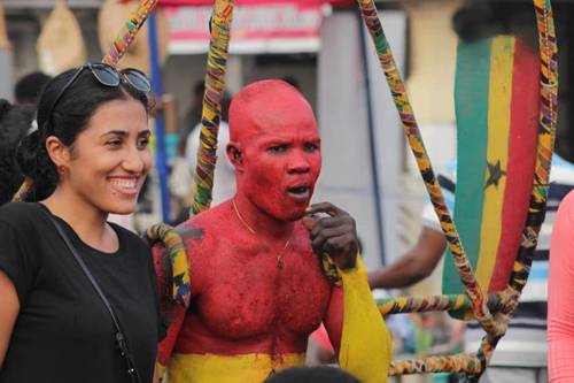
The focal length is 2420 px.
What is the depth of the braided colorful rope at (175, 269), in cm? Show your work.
Opposite edges: (153, 225), (187, 306)
True span ~ 21.3 cm
Span in the image = sqrt((187 - 153)**2 + (306 - 225)**2) = 88 px
Distance = focal length * true span / span in the image = 2420 * 21.3 / 88 = 585.8 cm
